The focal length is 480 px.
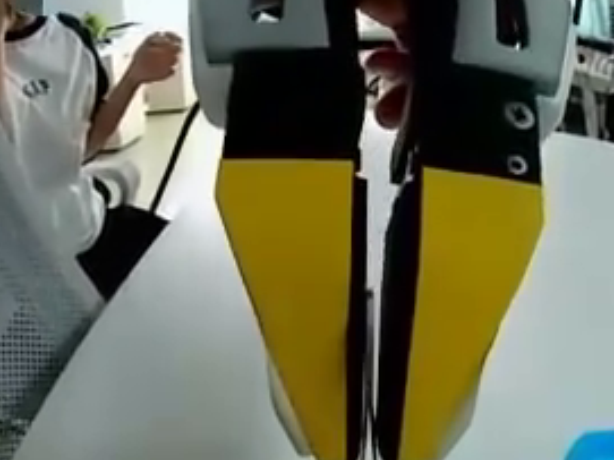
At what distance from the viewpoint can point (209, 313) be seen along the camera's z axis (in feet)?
0.866

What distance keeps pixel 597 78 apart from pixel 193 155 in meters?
2.209

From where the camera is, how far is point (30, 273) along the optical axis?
0.242m

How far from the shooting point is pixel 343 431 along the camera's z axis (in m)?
0.065

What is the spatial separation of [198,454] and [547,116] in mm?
173

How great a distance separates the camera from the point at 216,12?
8.4cm

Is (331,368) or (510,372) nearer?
(331,368)

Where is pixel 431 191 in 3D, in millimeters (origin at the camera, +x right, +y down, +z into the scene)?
(18, -6, 70)

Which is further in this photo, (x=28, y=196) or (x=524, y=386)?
(x=28, y=196)

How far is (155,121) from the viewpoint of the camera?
12.450 feet

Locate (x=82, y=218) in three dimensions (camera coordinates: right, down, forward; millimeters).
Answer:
(-386, -34, 764)

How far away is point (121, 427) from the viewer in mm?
190

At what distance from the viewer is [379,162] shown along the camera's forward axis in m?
0.483

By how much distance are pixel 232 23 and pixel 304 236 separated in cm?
4.4

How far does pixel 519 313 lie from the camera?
0.839 feet

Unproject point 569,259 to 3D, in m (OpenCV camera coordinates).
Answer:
(0.190, 0.015, 0.312)

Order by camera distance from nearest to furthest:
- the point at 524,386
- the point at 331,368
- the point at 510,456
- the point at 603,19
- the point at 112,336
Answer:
the point at 331,368 < the point at 510,456 < the point at 524,386 < the point at 112,336 < the point at 603,19

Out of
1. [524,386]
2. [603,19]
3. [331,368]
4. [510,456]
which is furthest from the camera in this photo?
[603,19]

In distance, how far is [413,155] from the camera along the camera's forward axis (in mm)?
76

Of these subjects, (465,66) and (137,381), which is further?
(137,381)

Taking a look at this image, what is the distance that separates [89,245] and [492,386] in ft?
2.444
